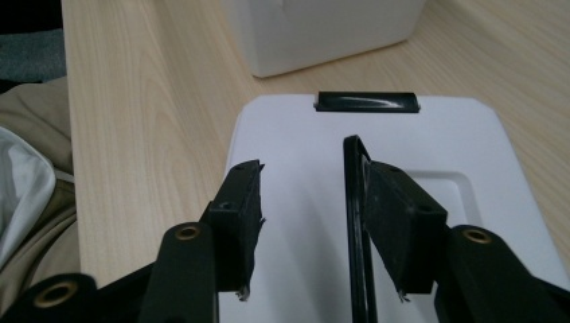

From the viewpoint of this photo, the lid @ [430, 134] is 190 millimeters away.
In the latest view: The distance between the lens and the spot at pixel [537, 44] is 267 millimeters.
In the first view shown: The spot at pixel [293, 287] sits 169 millimeters from the camera.
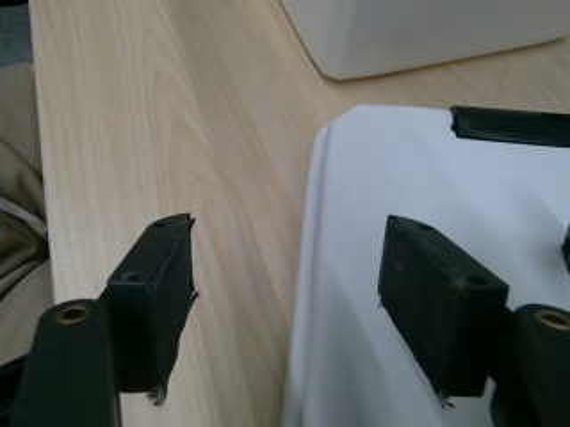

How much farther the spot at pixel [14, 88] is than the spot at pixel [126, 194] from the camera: 136 millimeters.
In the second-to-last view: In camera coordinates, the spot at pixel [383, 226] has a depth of 86 millimeters.
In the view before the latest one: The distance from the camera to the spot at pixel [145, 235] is 188 millimeters.
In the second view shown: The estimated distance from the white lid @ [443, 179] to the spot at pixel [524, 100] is 104 millimeters.
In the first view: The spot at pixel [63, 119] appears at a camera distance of 348 millimeters.
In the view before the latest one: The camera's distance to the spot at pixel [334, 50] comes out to 246 millimeters.
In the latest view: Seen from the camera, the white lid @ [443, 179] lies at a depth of 157 millimeters.
